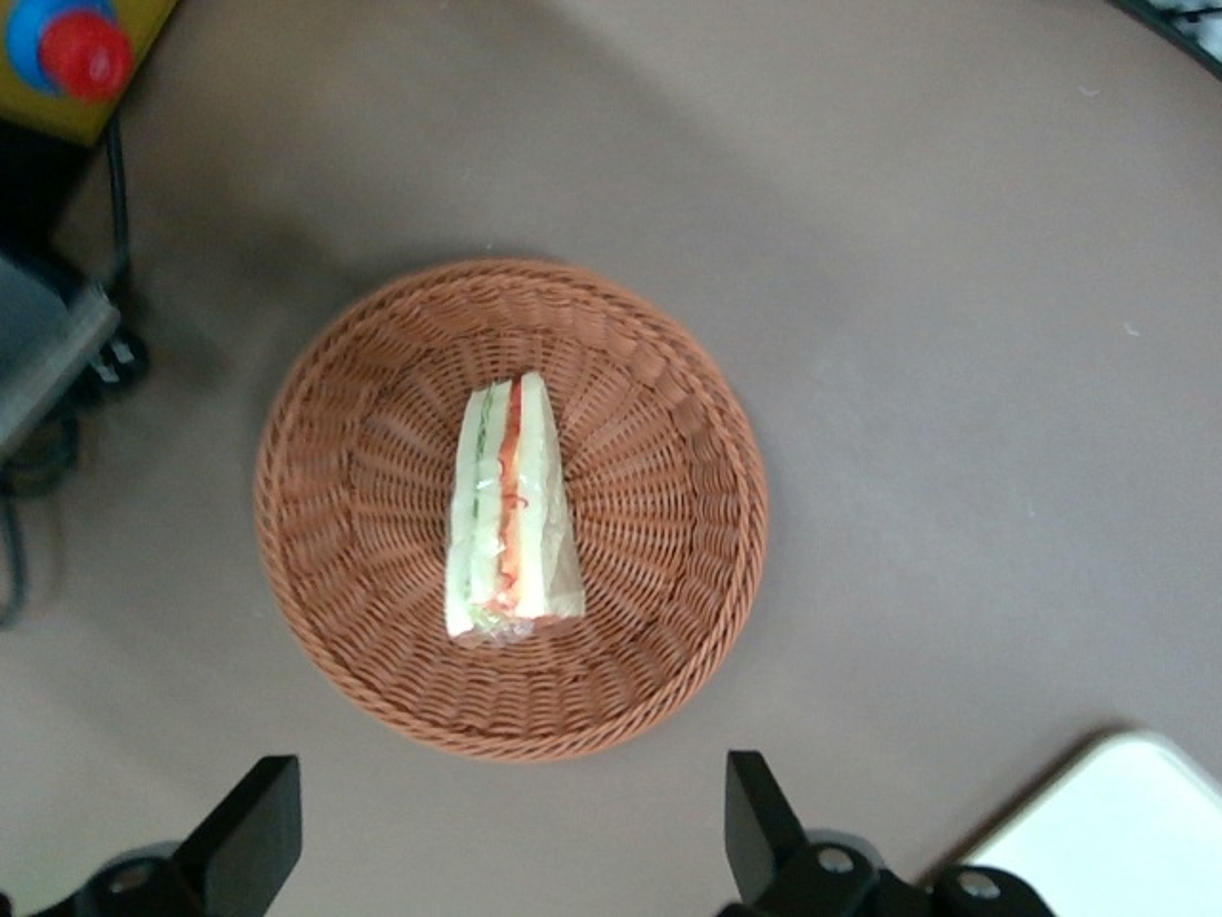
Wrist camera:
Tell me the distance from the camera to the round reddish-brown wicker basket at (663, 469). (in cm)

approx. 45.2 centimeters

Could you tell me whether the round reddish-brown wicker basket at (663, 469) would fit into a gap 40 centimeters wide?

yes

